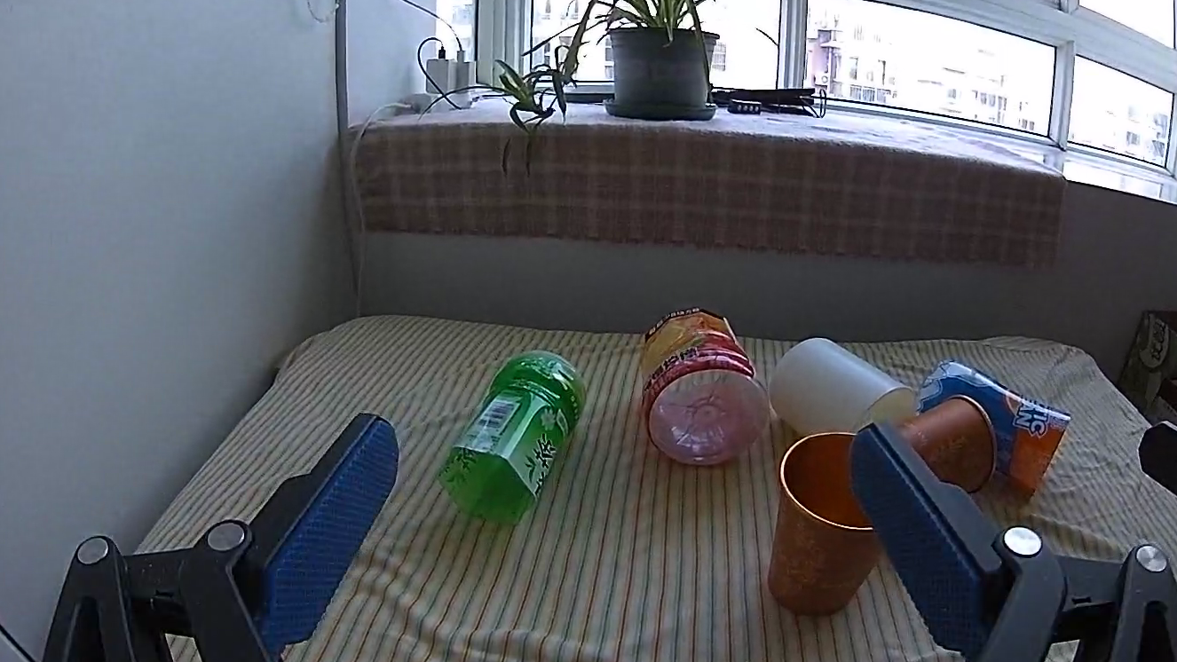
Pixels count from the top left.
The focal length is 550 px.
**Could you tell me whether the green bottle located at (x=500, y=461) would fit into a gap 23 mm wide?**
No.

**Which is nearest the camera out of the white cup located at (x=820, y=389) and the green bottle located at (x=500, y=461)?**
The green bottle.

